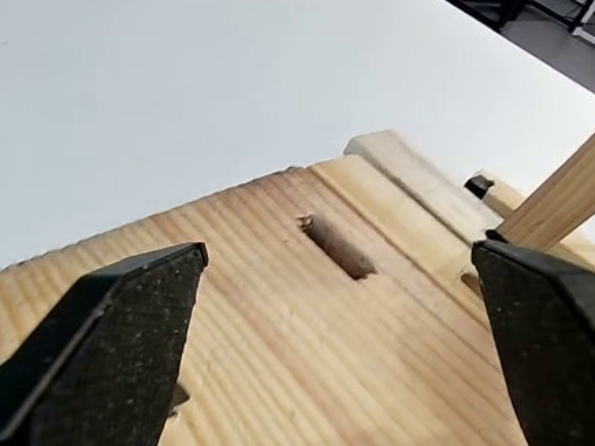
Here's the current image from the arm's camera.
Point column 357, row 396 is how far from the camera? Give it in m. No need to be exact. 0.13 meters
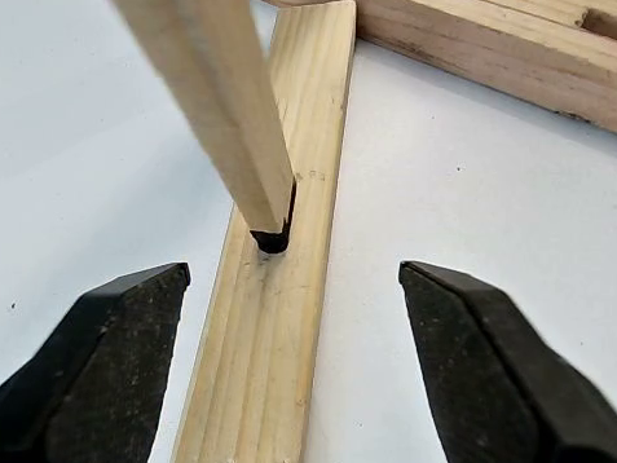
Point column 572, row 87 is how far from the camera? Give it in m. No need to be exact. 0.16 meters
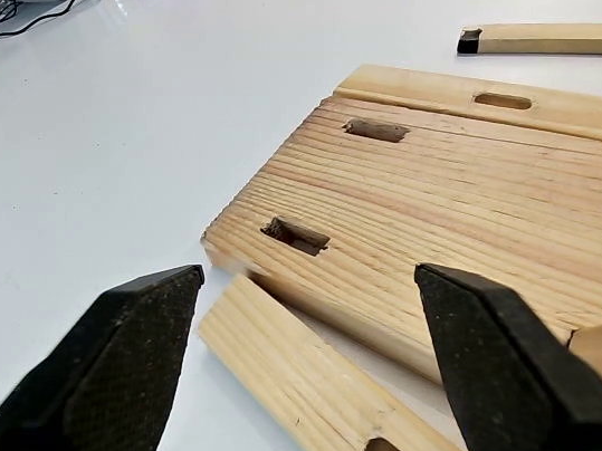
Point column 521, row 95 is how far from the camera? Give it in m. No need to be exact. 0.21 meters
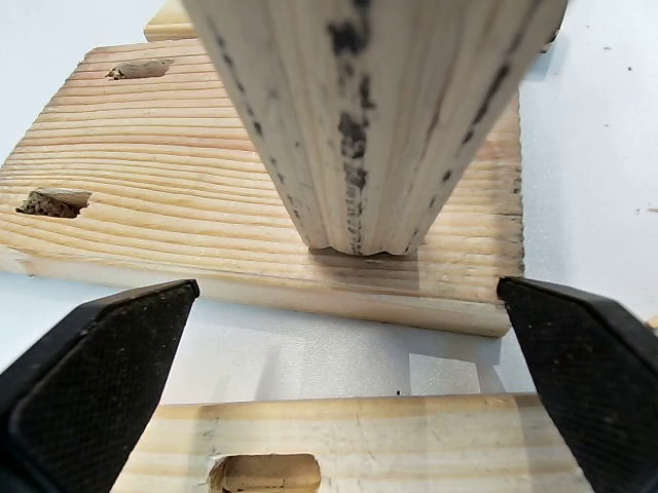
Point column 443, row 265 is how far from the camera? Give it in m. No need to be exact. 0.10 meters
